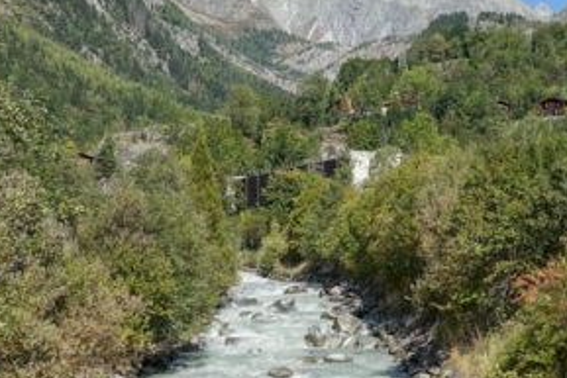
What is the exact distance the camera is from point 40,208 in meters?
20.1

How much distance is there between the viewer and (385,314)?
62.0 metres

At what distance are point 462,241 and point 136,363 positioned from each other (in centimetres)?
1704

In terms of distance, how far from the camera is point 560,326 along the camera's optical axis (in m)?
26.0

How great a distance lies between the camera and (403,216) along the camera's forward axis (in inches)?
2271

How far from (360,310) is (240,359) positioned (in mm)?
20216

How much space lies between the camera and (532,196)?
123 ft

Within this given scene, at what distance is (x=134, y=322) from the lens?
40.3 m

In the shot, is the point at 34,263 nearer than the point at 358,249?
Yes

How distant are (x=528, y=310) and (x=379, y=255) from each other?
104 ft

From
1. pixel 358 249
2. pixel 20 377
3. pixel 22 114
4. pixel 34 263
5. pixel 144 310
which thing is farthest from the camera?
pixel 358 249

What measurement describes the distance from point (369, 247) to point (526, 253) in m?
27.9

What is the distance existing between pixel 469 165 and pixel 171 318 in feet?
68.4

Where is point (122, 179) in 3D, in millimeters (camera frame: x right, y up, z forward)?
(-8909, 503, 48689)

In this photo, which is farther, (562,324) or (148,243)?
(148,243)

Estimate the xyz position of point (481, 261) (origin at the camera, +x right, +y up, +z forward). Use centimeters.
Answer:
(930, -342, 4041)

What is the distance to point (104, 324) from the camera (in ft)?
112

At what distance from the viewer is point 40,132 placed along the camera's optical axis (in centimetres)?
2192

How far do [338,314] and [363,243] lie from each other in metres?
8.25

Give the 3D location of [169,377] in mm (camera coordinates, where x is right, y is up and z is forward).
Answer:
(-5741, -9523, 43563)

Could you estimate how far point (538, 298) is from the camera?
1099 inches

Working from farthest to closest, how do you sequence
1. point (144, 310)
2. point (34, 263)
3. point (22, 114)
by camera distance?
point (144, 310)
point (34, 263)
point (22, 114)
